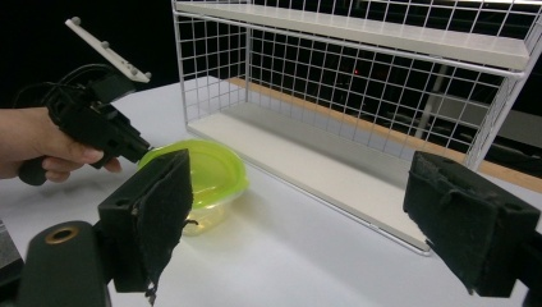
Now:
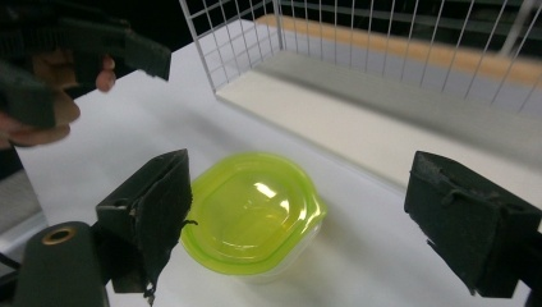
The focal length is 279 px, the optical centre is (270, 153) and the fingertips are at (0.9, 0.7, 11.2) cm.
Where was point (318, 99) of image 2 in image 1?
[276, 139]
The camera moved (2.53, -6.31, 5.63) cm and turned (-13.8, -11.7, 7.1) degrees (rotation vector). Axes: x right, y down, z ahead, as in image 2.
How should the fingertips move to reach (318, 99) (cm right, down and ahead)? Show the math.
In image 1: (276, 139)
Lens distortion: small
Without the rotation = (276, 139) rotated by (13.8, 11.7, -7.1) degrees = (329, 64)
Parallax in y = 64 - 99 = -35 px
Pixels from centre = 64 - 153 = -89 px
Depth = (focal length * move down - pixels from centre * move ahead) / parallax = (279 * (-6.31) - (-89) * 5.63) / (-35) = (-1760.49 - (-501.07)) / (-35) = -1259.42 / (-35) = 36.0 cm
Right of the camera = (x - centre x) * depth / focal length = (318 - 270) * 36.0 / 279 = 6.2 cm
Down from the camera = (y - centre y) * depth / focal length = (99 - 153) * 36.0 / 279 = -7.0 cm
Offset = (right, down, depth) - fingertips = (6.2, -7.0, 36.0) - (0.9, 0.7, 11.2) = (5.3, -7.7, 24.8) cm
If I closed now, would that point be between the fingertips? no
